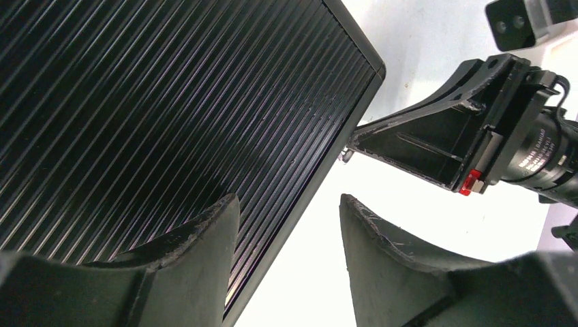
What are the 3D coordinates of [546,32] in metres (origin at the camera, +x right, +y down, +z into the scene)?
(0.177, -0.092, 0.202)

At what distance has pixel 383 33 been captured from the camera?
26.5 cm

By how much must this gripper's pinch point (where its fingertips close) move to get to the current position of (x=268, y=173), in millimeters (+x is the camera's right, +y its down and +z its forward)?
(-11, -13, 10)

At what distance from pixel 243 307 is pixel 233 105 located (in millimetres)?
117

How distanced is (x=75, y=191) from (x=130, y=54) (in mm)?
58

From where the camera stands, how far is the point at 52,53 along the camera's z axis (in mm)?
102

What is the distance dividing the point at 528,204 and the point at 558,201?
0.442 metres

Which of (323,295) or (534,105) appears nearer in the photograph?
(534,105)

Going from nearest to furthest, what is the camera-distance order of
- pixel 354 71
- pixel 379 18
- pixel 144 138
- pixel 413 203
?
pixel 144 138, pixel 354 71, pixel 379 18, pixel 413 203

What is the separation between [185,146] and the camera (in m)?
0.133

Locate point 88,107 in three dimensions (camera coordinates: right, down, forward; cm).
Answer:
(-7.7, -2.2, 11.0)

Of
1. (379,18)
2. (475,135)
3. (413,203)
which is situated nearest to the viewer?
(475,135)

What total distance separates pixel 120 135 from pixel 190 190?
1.51 inches

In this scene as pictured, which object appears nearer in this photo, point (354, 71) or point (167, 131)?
point (167, 131)

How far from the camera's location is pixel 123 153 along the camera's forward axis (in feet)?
0.395

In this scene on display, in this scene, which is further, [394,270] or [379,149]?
[379,149]

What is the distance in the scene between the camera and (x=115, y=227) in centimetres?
12.4

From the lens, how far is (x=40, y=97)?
0.336 ft

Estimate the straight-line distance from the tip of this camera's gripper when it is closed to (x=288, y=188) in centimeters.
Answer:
2.0

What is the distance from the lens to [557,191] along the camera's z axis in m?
0.221

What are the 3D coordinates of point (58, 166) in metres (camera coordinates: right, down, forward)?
(-0.088, 0.001, 0.109)

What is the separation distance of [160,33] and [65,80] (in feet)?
0.127

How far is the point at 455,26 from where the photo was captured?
320 mm

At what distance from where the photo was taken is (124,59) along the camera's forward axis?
0.113m

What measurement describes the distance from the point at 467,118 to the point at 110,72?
0.221 meters

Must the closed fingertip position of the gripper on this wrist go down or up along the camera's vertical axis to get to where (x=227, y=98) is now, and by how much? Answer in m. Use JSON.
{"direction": "up", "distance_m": 0.049}

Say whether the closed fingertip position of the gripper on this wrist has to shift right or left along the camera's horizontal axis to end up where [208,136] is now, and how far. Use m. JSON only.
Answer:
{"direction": "left", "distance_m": 0.037}
